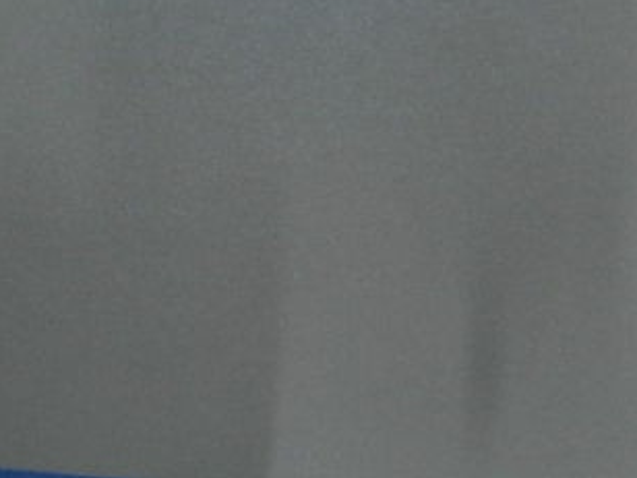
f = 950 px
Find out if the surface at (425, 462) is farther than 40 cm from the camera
No.
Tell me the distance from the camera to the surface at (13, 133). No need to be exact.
22 cm.
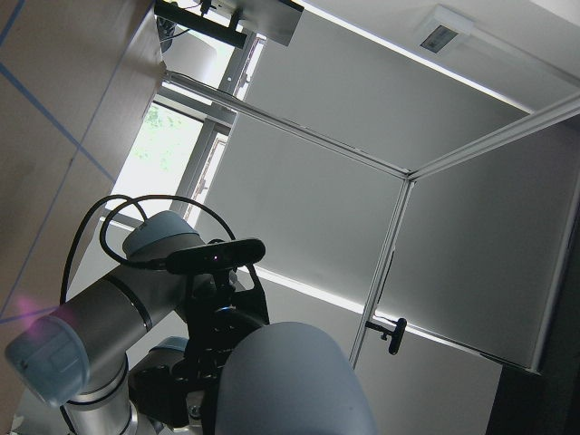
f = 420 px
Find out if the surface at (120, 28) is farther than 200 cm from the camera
No.
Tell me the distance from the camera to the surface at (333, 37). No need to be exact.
270 cm.
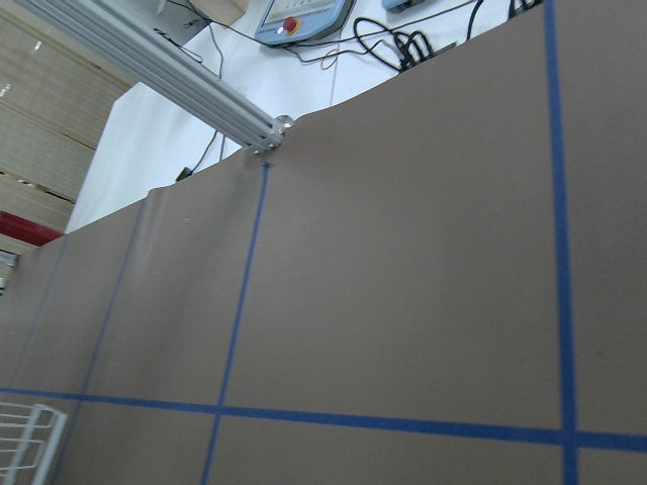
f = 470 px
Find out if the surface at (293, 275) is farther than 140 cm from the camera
No.
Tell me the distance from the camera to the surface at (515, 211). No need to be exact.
40 cm.
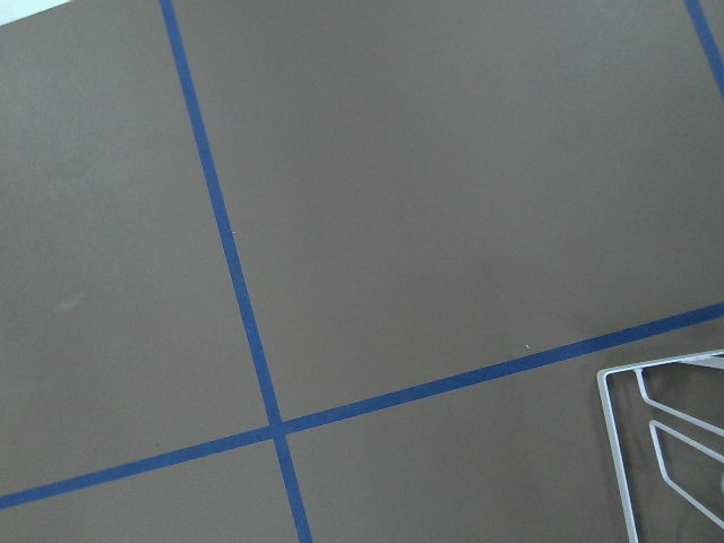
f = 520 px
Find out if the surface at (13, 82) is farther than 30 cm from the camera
Yes.
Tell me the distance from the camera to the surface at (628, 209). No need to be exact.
40 cm.
